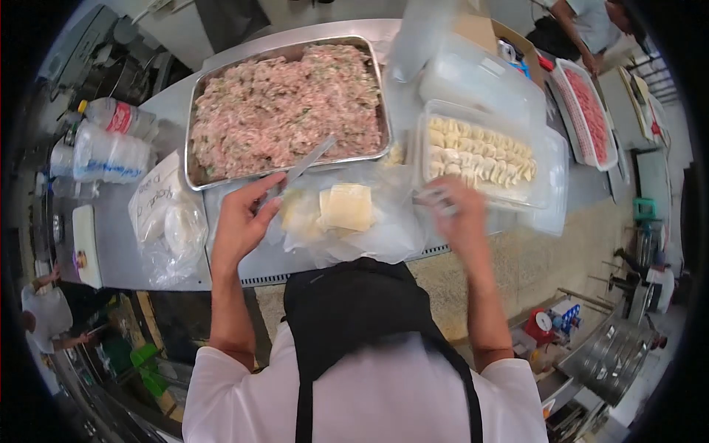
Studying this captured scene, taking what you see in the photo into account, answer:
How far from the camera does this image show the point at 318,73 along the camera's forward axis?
43.5 centimetres

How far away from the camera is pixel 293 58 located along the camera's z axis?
1.426ft

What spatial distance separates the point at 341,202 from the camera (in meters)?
0.455

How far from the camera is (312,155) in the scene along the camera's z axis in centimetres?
30.6

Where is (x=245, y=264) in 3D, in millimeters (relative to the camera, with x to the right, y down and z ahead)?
(-274, 108, 516)

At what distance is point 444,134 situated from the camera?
0.377 metres

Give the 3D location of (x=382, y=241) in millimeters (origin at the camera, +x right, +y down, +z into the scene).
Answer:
(61, 44, 494)

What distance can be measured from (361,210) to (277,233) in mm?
192

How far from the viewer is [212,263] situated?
0.252 metres

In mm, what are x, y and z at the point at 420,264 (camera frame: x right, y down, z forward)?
(430, 281, 1415)

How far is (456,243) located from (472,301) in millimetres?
119

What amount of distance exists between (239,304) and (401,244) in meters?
0.338

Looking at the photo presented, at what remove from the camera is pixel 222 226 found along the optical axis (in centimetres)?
24.9

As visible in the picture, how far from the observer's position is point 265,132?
0.438 meters

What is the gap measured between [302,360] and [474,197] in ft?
0.919

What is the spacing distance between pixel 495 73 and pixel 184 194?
838 millimetres

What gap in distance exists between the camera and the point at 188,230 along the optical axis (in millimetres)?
425
